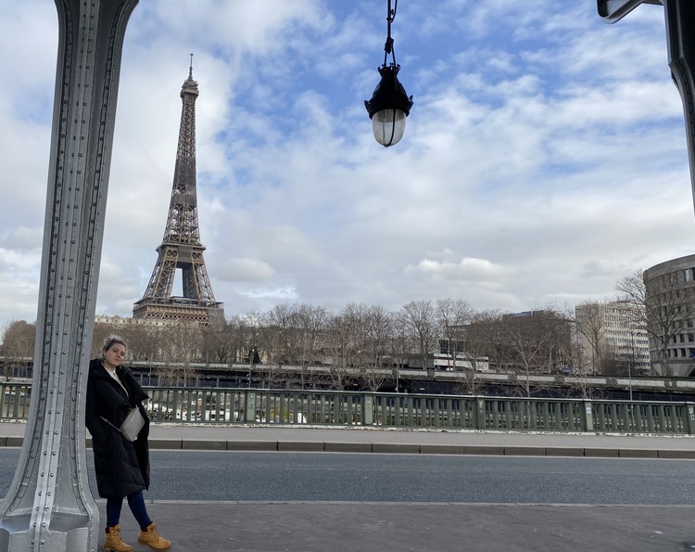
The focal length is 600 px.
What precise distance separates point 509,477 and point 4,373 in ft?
251

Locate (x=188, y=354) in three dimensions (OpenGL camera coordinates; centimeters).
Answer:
(-1897, -940, -7162)

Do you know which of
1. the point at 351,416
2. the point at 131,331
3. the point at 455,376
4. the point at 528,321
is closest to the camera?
the point at 351,416

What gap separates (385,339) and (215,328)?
83.0ft

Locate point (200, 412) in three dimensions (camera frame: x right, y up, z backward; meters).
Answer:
(-3.41, -3.16, -13.93)

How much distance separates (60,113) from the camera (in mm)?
3879

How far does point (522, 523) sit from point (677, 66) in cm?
382

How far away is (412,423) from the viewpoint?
564 inches

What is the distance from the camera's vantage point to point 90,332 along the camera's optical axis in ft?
12.7

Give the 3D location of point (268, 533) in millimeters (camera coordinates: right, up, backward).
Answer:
(-604, -1962, -4570)

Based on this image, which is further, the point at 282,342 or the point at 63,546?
the point at 282,342

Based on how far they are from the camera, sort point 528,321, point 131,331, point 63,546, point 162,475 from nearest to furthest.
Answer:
point 63,546
point 162,475
point 528,321
point 131,331

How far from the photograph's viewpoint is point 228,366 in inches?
2655

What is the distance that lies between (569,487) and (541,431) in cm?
677

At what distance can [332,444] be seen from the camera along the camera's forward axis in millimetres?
11383

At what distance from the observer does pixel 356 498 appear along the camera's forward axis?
6660 mm

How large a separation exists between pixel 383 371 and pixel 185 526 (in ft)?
173

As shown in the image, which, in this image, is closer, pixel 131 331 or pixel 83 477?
pixel 83 477

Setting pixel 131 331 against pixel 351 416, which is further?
pixel 131 331

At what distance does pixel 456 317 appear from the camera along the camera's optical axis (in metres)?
68.4

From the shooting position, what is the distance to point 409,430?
14.1 metres

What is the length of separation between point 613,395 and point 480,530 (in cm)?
4886

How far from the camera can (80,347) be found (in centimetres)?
381
